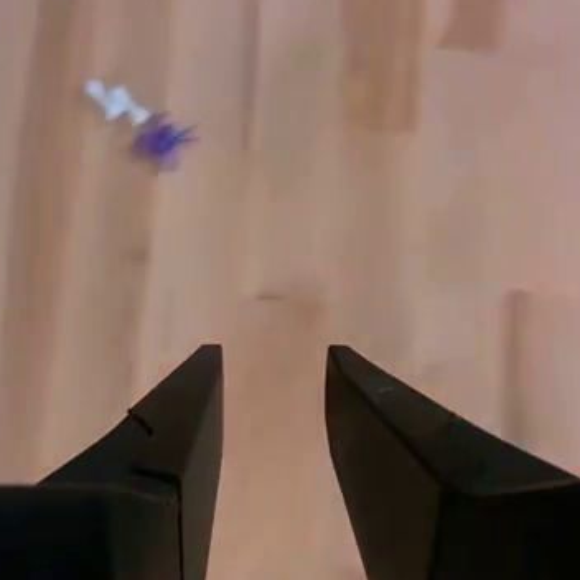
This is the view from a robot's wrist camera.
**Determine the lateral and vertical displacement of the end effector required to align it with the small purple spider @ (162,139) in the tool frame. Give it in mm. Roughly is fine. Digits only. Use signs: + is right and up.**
-48, 30

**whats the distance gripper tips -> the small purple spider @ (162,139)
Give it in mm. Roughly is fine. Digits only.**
203

